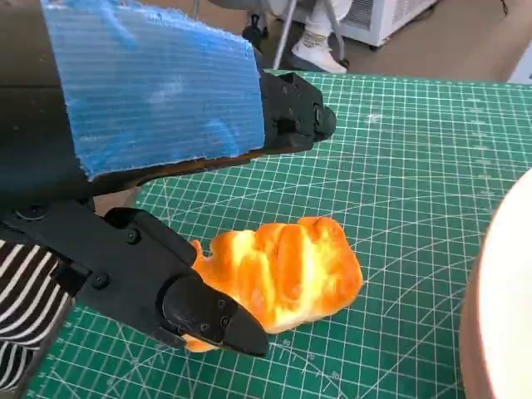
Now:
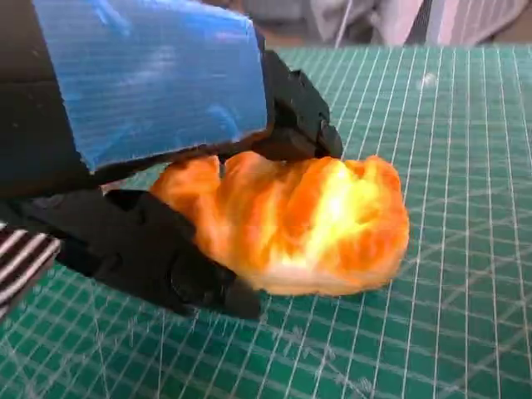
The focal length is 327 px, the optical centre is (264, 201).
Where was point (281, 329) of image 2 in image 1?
[275, 342]
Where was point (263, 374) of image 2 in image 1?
[266, 376]
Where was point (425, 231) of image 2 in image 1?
[372, 258]
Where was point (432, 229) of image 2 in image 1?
[377, 256]
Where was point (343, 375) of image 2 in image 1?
[320, 371]
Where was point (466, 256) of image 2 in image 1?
[400, 277]
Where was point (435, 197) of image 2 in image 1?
[380, 229]
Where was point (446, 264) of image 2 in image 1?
[386, 285]
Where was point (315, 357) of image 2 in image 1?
[301, 359]
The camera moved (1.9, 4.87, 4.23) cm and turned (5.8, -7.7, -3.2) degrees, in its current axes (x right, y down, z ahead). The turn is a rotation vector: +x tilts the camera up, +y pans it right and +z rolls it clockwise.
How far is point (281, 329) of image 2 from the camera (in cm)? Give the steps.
Same point in image 1: (275, 342)
Lens distortion: small
Corrected for the turn = (275, 342) rotated by (-5.8, 7.7, 3.2) degrees = (312, 387)
Disparity in y = 387 - 329 = 58 px
Pixels from centre = 387 - 201 = 186 px
Depth = (focal length × move down - pixels from centre × move ahead) / disparity = (327 × 4.87 - 186 × 4.23) / 58 = (1592.49 - 786.78) / 58 = 805.71 / 58 = 13.9 cm
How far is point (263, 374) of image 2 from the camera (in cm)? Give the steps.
Same point in image 1: (266, 376)
Lens distortion: small
Corrected for the turn = (266, 376) rotated by (-5.8, 7.7, 3.2) degrees = (300, 424)
Disparity in y = 424 - 374 = 50 px
Pixels from centre = 424 - 201 = 223 px
Depth = (focal length × move down - pixels from centre × move ahead) / disparity = (327 × 4.87 - 223 × 4.23) / 50 = (1592.49 - 943.29) / 50 = 649.2 / 50 = 13.0 cm
